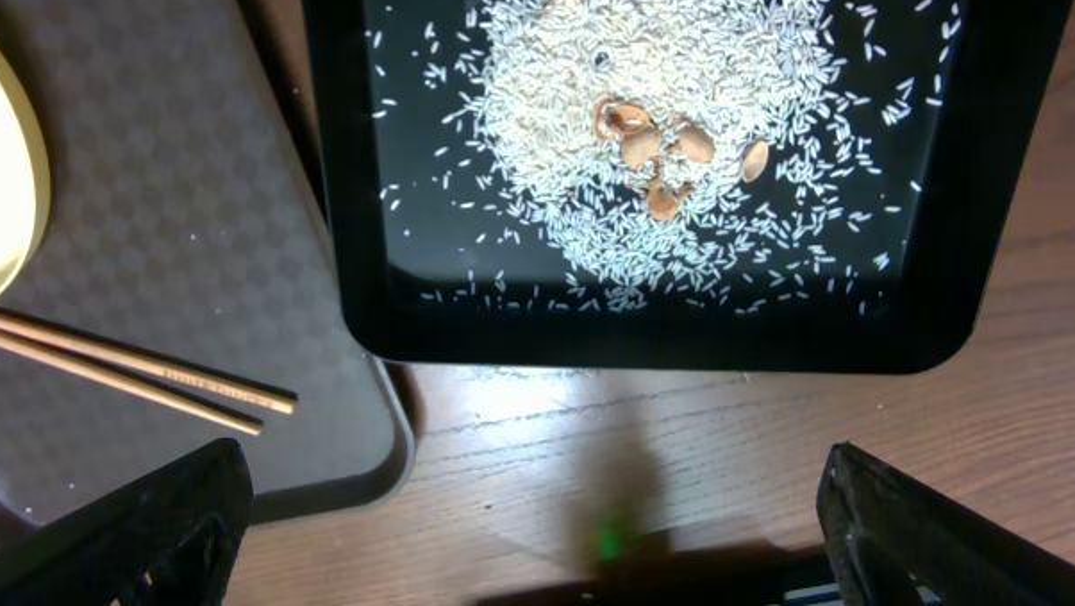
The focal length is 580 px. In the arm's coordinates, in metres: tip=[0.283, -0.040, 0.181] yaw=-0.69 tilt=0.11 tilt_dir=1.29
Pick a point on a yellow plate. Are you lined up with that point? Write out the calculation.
Yellow plate: at (6, 179)
Spot straight below the gripper: (547, 225)
Error right in the picture: about -0.268 m
Error up in the picture: about 0.020 m
Picture right, in the arm's axes = (cos(yaw), sin(yaw)) = (cos(-0.69), sin(-0.69)) = (0.771, -0.637)
Picture up, in the arm's axes = (-sin(yaw), cos(yaw)) = (0.637, 0.771)
Move = error right * picture right + error up * picture up = -0.268 * (0.771, -0.637) + 0.020 * (0.637, 0.771) = (-0.194, 0.186) m
New position = tip + move = (0.283, -0.040) + (-0.194, 0.186) = (0.089, 0.146) m
Length of the move = sqrt((-0.194)^2 + 0.186^2) = 0.269 m
Lined up (within 0.02 m)? 0.269 >= 0.02, so no
